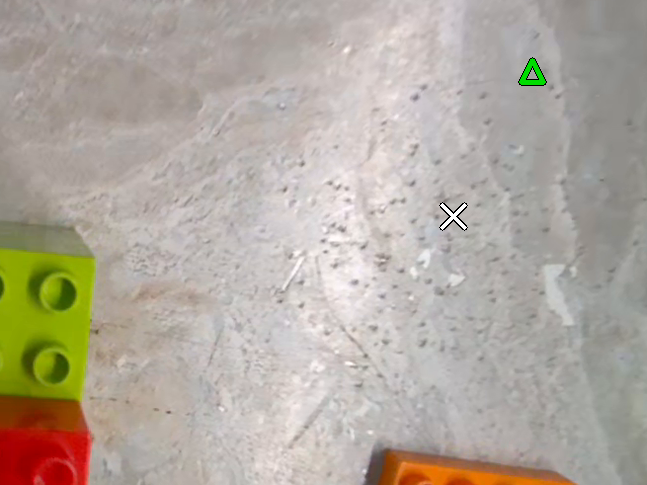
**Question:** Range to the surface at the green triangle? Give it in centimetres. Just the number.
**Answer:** 24.7

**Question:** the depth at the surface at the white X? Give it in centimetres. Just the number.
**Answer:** 24.4

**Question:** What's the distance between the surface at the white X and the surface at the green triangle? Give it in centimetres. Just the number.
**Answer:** 4.5

